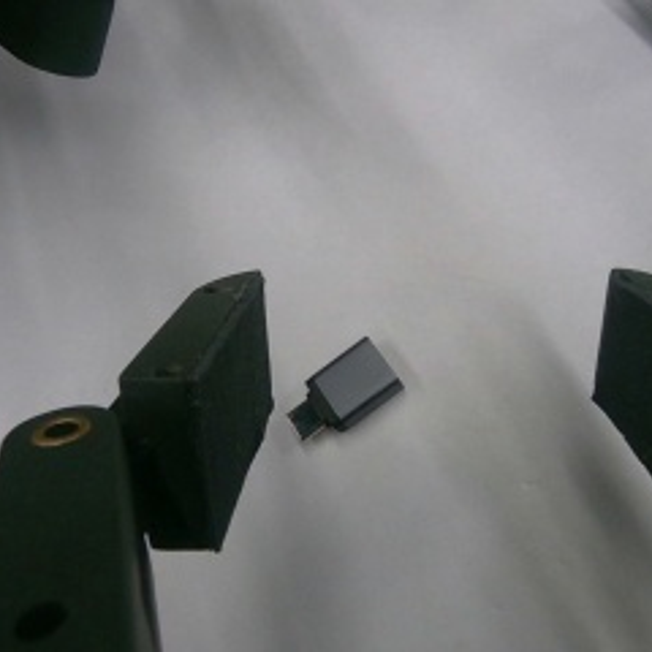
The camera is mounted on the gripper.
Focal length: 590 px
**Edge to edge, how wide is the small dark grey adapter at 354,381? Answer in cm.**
I'd put it at 1.4 centimeters.

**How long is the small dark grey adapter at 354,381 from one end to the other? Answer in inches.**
My estimate is 1.0 inches.

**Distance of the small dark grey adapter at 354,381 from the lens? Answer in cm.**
That's 13.2 centimeters.

